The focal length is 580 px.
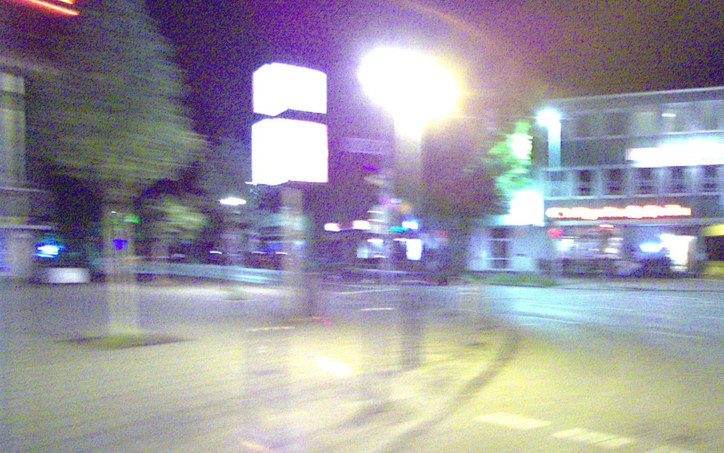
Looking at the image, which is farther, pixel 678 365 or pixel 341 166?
pixel 341 166

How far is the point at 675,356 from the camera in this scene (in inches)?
347

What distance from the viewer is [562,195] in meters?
34.5

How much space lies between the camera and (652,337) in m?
11.1

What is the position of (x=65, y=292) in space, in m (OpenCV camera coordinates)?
(-10.22, 2.19, 19.49)

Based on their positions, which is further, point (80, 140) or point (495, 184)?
point (495, 184)

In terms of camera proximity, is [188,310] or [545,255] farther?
[545,255]

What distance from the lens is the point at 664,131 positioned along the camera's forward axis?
3329 cm

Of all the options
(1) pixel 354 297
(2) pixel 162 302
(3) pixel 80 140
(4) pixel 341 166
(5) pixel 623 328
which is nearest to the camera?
(3) pixel 80 140

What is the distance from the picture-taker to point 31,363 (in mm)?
6836

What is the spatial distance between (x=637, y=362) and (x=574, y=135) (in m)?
28.3

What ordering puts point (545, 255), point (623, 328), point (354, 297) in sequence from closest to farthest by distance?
point (623, 328)
point (354, 297)
point (545, 255)

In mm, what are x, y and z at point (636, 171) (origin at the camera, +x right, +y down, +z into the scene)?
(15503, -2935, 33569)

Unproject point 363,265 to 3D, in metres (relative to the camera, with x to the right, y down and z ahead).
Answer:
(0.12, 3.25, 49.61)

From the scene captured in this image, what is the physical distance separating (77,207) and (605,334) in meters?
34.2

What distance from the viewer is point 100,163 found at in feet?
27.2

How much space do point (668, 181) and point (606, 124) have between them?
4.51 meters

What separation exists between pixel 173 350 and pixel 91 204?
30635mm

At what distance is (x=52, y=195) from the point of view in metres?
34.0

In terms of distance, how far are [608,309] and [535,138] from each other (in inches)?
862

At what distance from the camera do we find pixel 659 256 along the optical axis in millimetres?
32661

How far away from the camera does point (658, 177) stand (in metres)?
37.7

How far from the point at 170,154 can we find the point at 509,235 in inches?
1449
